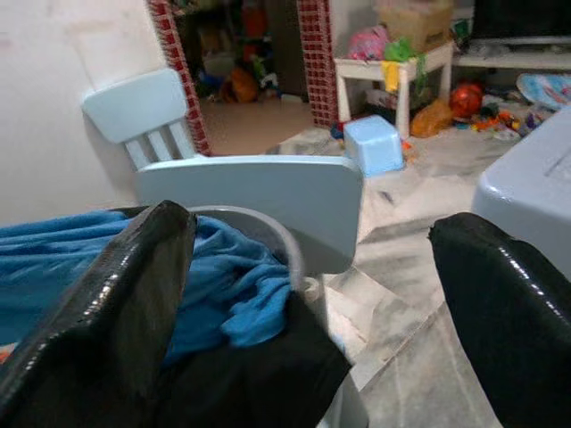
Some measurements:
Q: Can you measure the surface at x=556, y=162 to the surface at x=417, y=359 (cm)? Use a full sentence.
A: The Euclidean distance from the surface at x=556, y=162 to the surface at x=417, y=359 measures 85.1 centimeters.
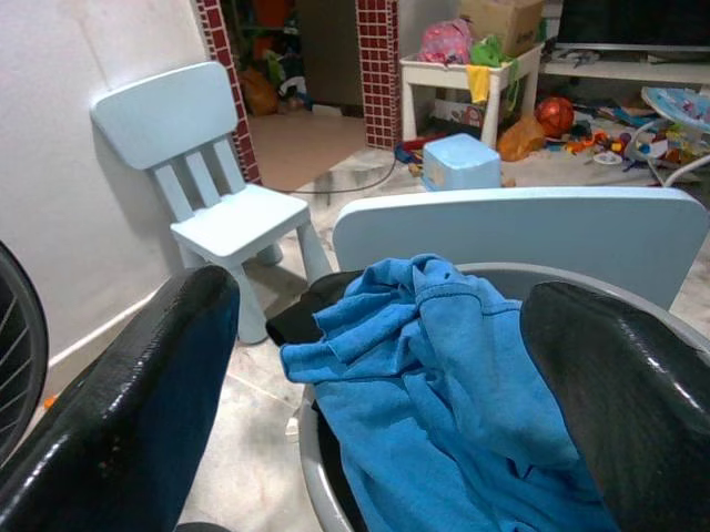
Q: Can you measure the surface at x=69, y=73 to the surface at x=556, y=353 (cm)? Use a full sentence.
A: The Euclidean distance from the surface at x=69, y=73 to the surface at x=556, y=353 measures 123.8 centimeters.
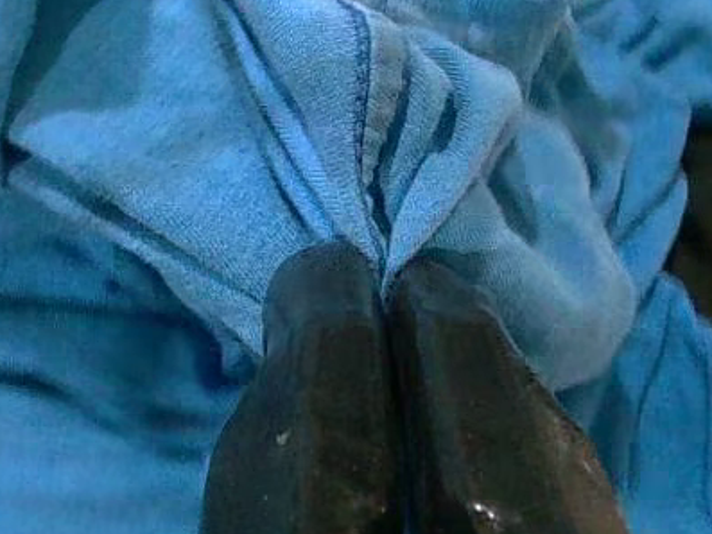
Q: Can you measure the surface at x=364, y=382 to the surface at x=173, y=122 (cm)? Use a full sentence.
A: The Euclidean distance from the surface at x=364, y=382 to the surface at x=173, y=122 measures 5.8 centimeters.
